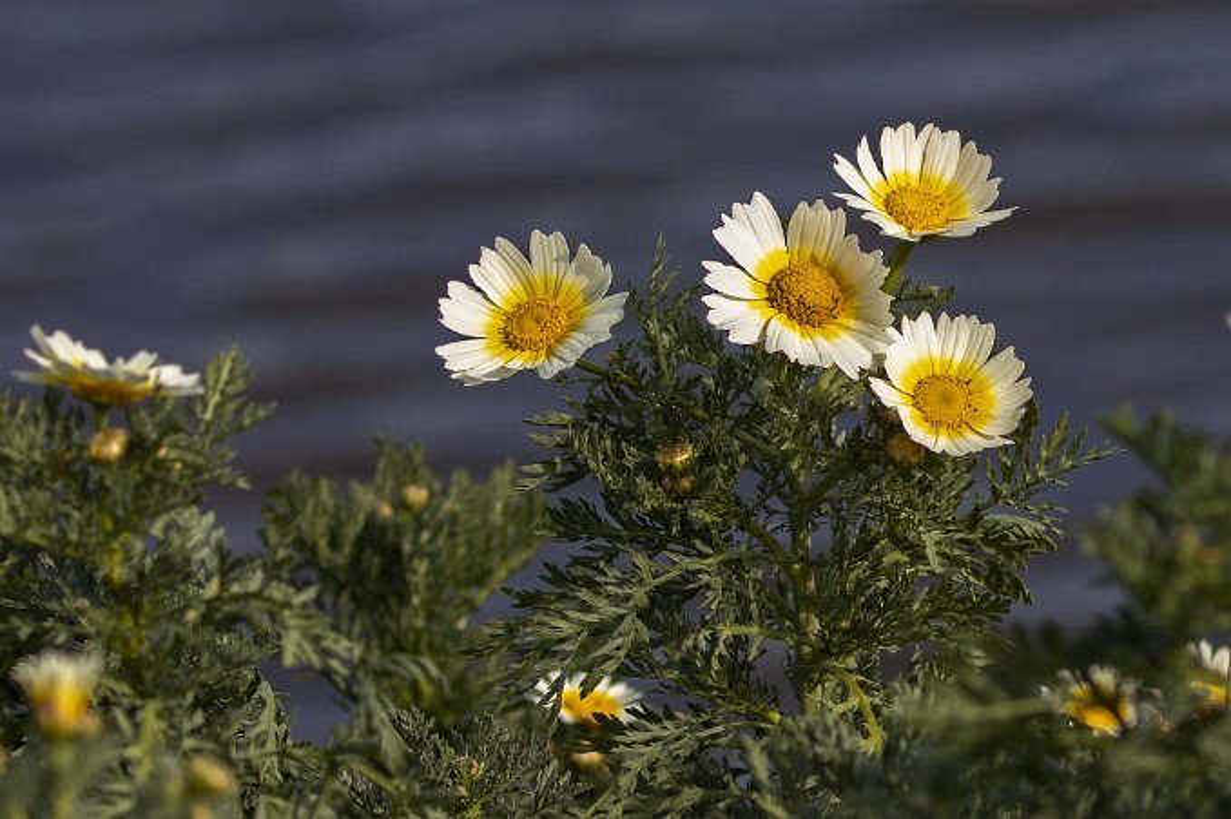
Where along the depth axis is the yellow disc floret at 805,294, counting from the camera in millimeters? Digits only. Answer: 750
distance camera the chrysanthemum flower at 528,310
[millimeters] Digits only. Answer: 776
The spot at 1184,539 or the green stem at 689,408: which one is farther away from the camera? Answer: green stem at 689,408
